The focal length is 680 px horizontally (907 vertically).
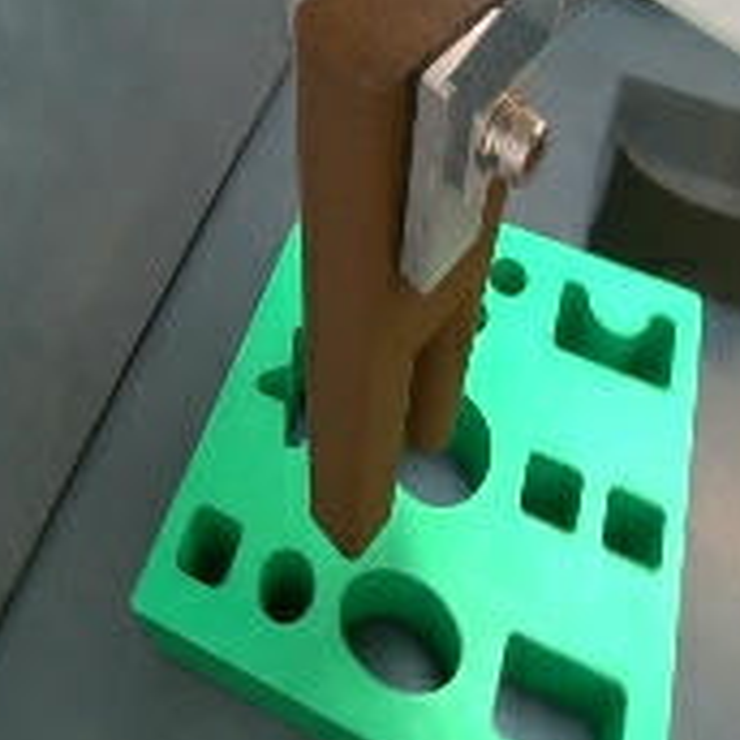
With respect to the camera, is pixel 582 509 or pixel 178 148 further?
pixel 178 148

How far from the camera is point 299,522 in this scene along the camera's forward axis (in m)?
0.321

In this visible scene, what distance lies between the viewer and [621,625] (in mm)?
304

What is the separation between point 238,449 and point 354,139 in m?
0.238

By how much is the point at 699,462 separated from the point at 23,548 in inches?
14.86

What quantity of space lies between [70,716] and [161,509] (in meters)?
0.089

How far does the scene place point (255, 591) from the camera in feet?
1.007

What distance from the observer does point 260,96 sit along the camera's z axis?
0.502 m

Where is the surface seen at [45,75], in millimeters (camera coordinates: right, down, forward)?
(-191, -130, 380)

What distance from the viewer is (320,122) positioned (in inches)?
4.74

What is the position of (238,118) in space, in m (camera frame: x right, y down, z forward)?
(-0.097, -0.139, 0.486)

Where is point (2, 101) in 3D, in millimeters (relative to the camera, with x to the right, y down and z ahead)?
(-206, -113, 361)

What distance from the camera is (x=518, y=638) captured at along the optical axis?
1.007ft

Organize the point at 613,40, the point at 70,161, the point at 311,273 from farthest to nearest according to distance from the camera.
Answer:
the point at 613,40 > the point at 70,161 > the point at 311,273

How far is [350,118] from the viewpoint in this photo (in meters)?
0.113

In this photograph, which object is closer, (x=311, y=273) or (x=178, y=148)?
(x=311, y=273)

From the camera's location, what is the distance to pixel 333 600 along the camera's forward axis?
1.004 ft

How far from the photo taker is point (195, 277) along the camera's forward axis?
444mm

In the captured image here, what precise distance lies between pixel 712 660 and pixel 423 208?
1.012 feet

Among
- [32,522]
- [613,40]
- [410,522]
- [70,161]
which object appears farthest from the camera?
[613,40]

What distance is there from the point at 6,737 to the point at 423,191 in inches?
12.62

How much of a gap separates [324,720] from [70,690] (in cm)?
13.8
